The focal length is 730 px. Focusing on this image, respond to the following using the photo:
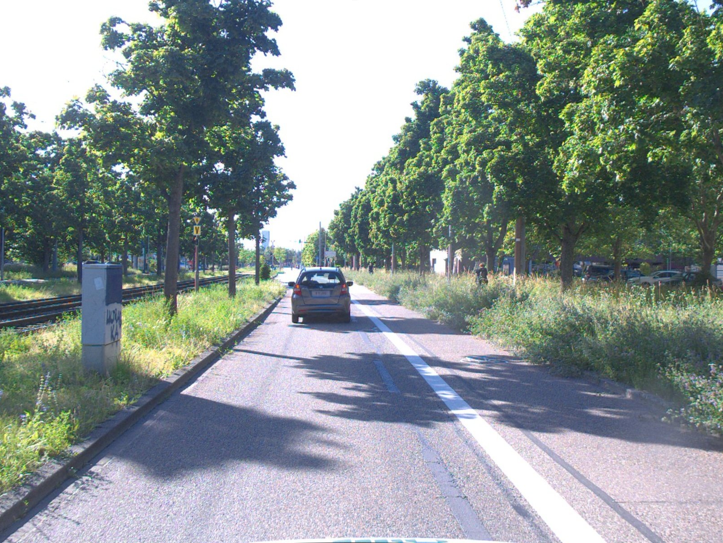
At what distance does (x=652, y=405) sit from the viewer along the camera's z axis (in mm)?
8029

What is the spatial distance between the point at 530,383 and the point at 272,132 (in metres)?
17.2

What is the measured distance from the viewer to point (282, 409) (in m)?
8.04

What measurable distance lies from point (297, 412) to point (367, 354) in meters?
5.50

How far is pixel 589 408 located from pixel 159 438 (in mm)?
4628

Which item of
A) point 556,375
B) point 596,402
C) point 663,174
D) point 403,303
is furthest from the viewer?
point 403,303

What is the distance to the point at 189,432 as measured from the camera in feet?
22.3

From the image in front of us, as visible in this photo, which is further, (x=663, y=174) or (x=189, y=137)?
(x=663, y=174)

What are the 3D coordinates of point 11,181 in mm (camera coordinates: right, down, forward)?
(-16944, -4155, 35141)

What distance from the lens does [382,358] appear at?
1269 centimetres

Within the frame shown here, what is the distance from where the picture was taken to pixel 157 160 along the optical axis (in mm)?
12867

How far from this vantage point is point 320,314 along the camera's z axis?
64.4 ft

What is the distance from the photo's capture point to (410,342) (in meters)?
15.2

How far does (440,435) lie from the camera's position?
689 centimetres

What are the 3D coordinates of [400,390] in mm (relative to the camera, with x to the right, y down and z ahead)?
(501, 1455, 9367)

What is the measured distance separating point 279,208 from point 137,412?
33051 millimetres

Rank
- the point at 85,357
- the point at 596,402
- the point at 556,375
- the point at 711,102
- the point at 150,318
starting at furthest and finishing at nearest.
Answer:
the point at 150,318
the point at 711,102
the point at 556,375
the point at 85,357
the point at 596,402

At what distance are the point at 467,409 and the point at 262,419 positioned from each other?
2.26 m

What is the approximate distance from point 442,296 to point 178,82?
42.4 feet

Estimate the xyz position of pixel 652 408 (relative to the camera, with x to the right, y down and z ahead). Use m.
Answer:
(3.19, 1.43, 8.07)

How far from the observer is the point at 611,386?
9.28 metres

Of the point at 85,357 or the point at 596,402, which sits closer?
the point at 596,402

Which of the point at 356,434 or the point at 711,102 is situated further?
the point at 711,102
